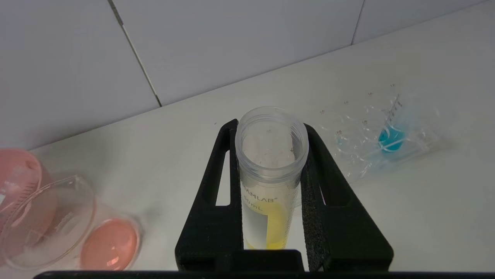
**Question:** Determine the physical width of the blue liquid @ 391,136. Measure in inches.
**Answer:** 1.2 inches

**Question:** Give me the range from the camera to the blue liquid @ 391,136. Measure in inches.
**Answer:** 12.1 inches

